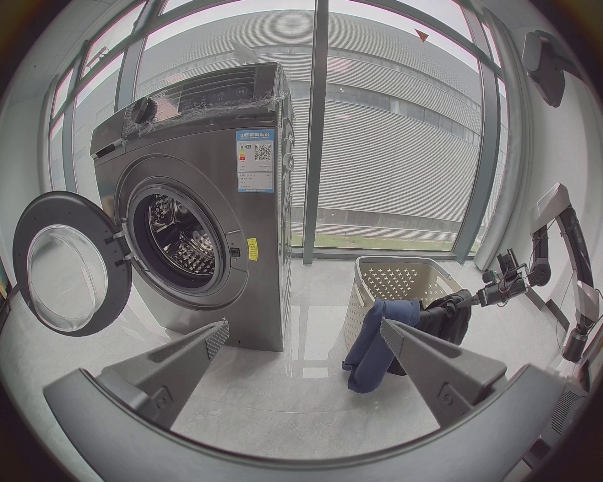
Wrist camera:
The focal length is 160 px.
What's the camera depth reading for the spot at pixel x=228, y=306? Relative to the camera, the spot at pixel x=228, y=306 sits at a depth of 43.4 cm.
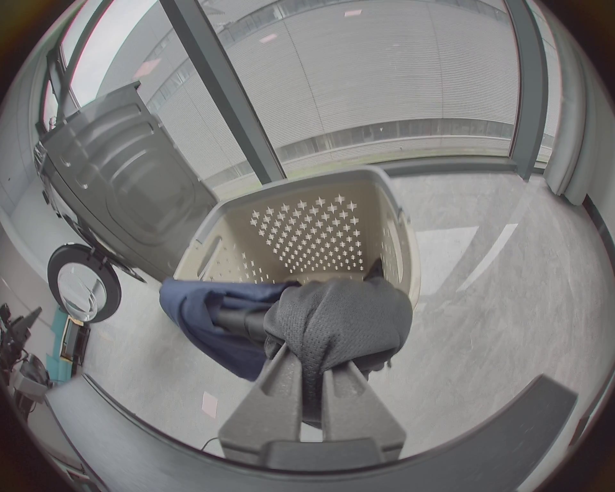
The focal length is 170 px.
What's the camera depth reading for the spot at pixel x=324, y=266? Relative to the camera, the spot at pixel x=324, y=266 sits at a depth of 53.5 cm.
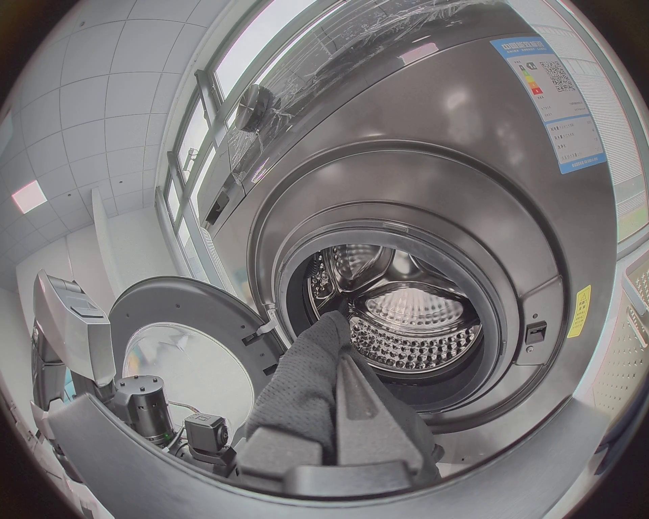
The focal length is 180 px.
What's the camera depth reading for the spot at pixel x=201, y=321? Relative to the camera, the spot at pixel x=201, y=321 sits at a depth of 27.0 cm.
